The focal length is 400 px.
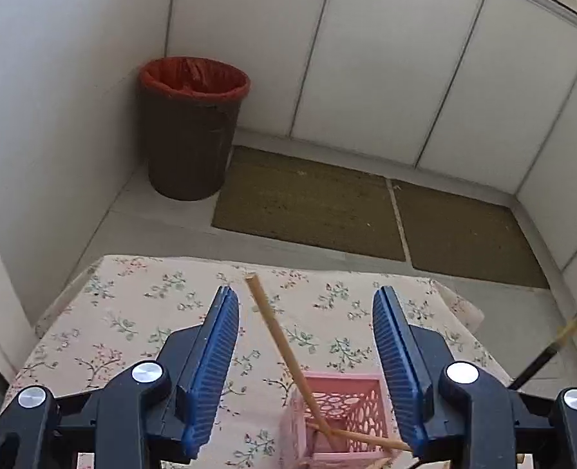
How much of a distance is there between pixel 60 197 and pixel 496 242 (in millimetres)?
1185

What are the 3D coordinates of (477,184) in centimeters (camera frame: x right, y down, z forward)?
(63.8, -16.1, 123.2)

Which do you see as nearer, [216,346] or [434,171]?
[216,346]

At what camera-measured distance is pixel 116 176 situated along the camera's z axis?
2.959 ft

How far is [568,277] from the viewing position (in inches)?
35.97

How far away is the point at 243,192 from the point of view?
3.472ft

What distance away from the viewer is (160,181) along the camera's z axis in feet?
3.167

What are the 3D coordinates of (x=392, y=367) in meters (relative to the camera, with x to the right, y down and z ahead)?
(0.025, 0.034, 0.093)

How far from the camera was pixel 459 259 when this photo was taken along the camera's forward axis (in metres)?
1.043

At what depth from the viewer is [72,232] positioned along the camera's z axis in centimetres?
71.6

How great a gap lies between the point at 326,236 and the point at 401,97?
45.1cm

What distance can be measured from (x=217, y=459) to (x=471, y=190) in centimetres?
121.6

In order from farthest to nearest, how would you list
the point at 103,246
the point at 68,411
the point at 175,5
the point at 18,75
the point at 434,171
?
1. the point at 434,171
2. the point at 175,5
3. the point at 103,246
4. the point at 18,75
5. the point at 68,411

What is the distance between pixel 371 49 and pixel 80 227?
0.835 meters

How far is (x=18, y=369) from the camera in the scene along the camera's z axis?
34.9 centimetres

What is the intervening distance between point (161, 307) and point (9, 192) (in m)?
0.293

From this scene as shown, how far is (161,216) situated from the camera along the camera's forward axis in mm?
929

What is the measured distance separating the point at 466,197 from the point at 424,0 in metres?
0.702

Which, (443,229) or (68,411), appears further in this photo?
(443,229)

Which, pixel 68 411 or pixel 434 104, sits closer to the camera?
pixel 68 411

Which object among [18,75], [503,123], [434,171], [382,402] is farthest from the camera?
[434,171]

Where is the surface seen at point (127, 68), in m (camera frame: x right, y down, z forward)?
(-0.365, -0.362, 0.783)

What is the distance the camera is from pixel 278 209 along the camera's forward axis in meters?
1.039
